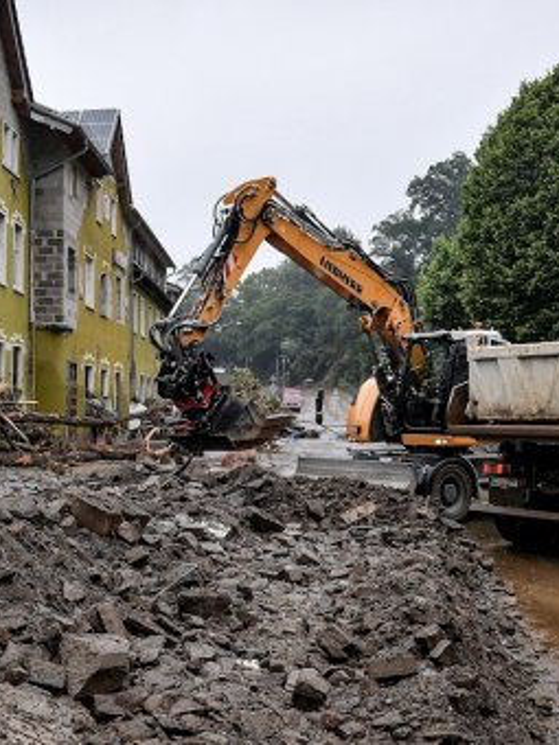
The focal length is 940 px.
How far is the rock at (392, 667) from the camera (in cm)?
546.5
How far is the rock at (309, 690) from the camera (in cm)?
502.0
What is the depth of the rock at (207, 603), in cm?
633.6
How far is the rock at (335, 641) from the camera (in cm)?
592.6
